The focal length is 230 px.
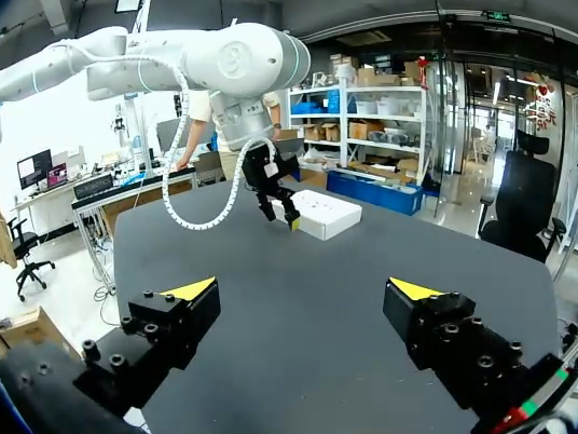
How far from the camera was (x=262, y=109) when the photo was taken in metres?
0.38

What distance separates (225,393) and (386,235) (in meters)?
0.44

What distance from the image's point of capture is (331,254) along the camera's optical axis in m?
0.44

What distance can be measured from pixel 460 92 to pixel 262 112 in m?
5.00

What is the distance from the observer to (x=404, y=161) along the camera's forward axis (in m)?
2.51

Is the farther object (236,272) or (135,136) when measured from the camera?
(135,136)

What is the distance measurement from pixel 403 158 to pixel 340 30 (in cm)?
244.9

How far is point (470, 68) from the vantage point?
9.458ft

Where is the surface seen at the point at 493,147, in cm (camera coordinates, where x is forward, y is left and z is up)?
(354.6, -481.4, 158.5)

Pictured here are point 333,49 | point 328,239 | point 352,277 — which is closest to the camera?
point 352,277

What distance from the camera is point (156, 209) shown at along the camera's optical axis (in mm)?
706

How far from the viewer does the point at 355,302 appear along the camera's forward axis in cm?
31.3

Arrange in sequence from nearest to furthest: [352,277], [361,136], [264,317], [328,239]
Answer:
[264,317], [352,277], [328,239], [361,136]

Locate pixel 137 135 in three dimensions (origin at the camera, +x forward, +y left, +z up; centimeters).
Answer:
(139.4, 118.9, 60.5)

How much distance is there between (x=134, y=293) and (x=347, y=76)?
3.29 meters

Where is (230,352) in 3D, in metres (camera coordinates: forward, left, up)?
(0.244, 0.076, -0.171)

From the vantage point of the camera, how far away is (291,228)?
1.610 ft

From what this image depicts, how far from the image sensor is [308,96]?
3.59m

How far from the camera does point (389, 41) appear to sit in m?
3.10

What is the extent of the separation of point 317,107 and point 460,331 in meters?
3.88

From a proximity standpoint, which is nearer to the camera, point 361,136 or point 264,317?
point 264,317

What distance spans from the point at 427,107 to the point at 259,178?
2.54 m
